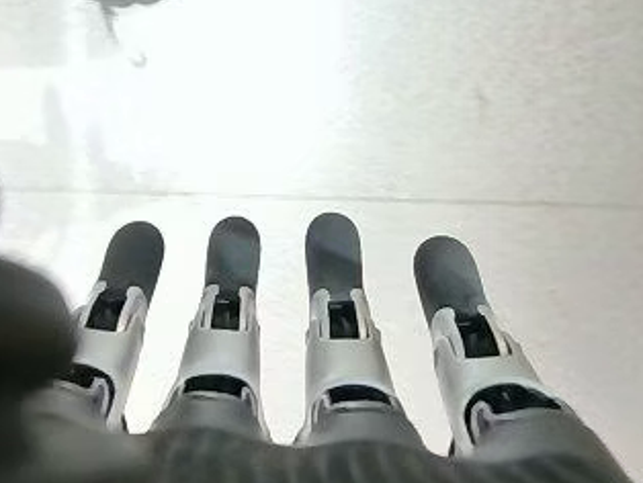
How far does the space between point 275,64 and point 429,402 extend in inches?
15.97

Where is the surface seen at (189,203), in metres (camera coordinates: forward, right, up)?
(0.571, -0.127, 0.037)

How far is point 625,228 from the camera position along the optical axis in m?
0.672

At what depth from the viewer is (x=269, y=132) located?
0.568m

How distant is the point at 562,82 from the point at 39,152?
0.488m

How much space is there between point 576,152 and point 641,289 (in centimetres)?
17.7

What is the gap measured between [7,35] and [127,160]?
0.145 m

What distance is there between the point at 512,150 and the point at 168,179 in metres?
0.332

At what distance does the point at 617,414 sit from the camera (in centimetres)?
74.9

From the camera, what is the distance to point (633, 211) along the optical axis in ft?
2.192

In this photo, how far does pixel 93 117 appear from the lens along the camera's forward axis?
522 mm

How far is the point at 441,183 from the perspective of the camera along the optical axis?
0.620 m

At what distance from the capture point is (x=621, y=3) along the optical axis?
1.958 ft

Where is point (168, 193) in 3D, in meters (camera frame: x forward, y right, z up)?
(0.563, -0.145, 0.046)

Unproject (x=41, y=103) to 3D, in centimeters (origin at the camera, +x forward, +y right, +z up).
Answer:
(50.6, -24.5, 12.2)

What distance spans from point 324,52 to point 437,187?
173mm

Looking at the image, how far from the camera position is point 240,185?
22.75 inches

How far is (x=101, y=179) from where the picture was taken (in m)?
0.542
